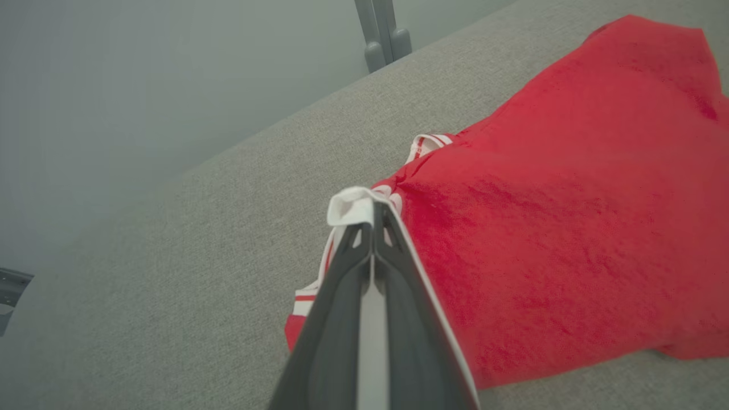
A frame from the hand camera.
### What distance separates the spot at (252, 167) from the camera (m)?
~0.290 meters.

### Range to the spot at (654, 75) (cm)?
~18.6 centimeters.

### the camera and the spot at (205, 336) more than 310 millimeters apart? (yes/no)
No.

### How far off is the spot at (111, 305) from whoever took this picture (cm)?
~24.1 centimeters.

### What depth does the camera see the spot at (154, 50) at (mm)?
~435 millimeters.

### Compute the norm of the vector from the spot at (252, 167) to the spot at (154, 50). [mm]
~335 millimeters.

